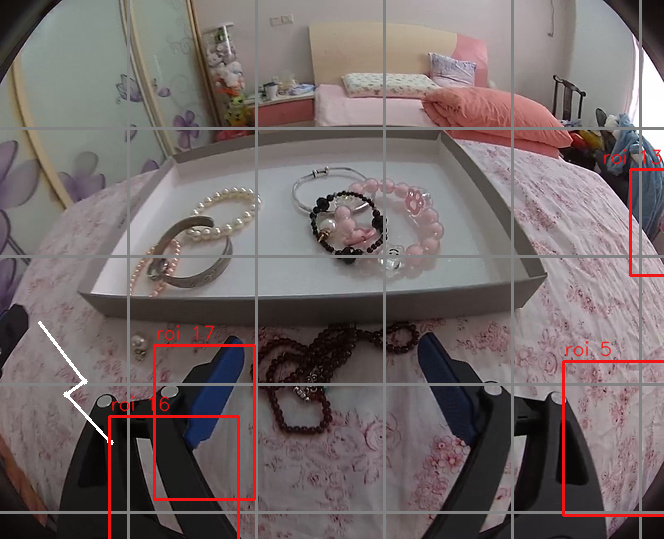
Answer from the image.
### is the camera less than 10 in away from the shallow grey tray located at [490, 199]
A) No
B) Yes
B) Yes

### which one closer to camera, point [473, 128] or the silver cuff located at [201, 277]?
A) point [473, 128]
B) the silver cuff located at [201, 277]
B) the silver cuff located at [201, 277]

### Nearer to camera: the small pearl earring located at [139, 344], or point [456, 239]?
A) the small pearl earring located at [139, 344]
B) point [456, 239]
A) the small pearl earring located at [139, 344]

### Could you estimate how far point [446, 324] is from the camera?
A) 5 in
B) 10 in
A) 5 in

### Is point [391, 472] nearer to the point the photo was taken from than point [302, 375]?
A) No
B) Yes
B) Yes

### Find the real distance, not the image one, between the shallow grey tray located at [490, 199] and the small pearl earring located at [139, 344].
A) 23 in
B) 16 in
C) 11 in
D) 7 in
C) 11 in

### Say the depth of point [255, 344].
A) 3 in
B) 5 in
B) 5 in

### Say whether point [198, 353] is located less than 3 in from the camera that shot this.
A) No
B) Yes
A) No

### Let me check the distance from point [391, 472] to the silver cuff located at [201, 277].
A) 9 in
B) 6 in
B) 6 in

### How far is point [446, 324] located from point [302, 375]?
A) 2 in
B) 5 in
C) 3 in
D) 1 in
C) 3 in

